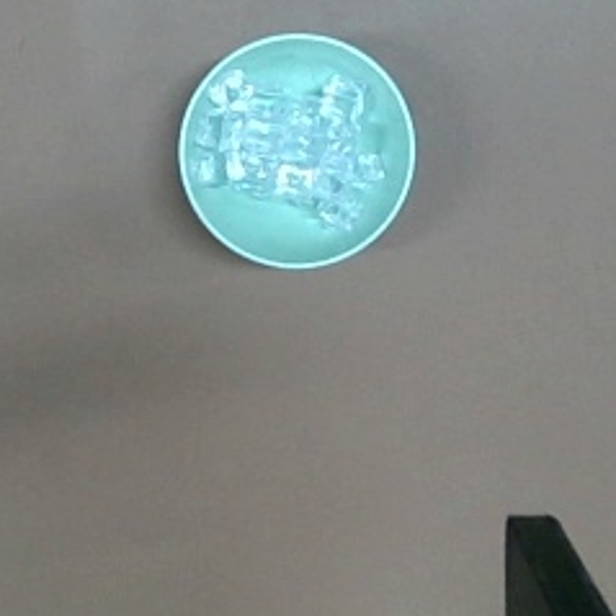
The span of the pale green bowl from edge to edge is 5.4 in.
Relative to the camera, the pale green bowl sits at a depth of 23.5 in.
